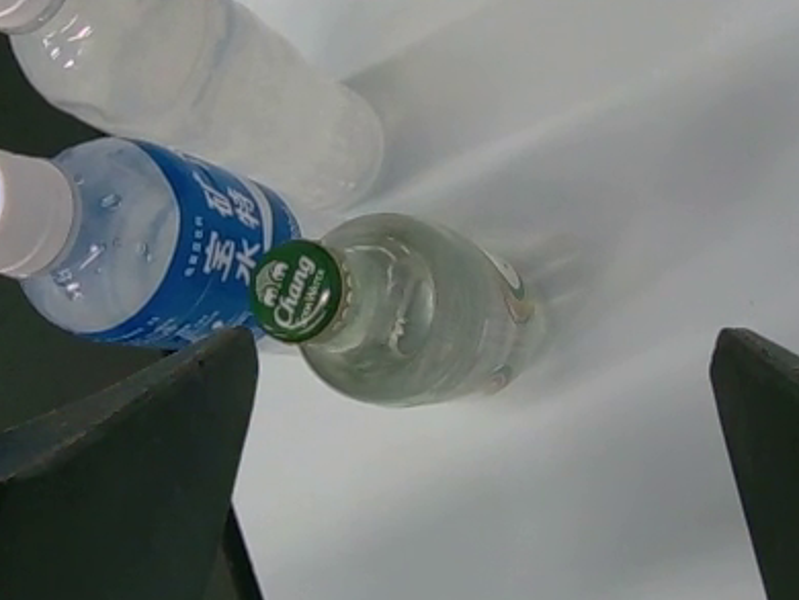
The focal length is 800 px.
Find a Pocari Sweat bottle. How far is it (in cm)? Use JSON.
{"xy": [125, 37], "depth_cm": 23.9}
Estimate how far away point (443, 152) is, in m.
0.38
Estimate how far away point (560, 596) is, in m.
0.34
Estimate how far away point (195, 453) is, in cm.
12.0
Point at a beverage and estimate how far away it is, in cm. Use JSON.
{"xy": [408, 318], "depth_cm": 23.4}
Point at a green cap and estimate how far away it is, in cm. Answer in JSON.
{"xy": [300, 277], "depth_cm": 20.4}
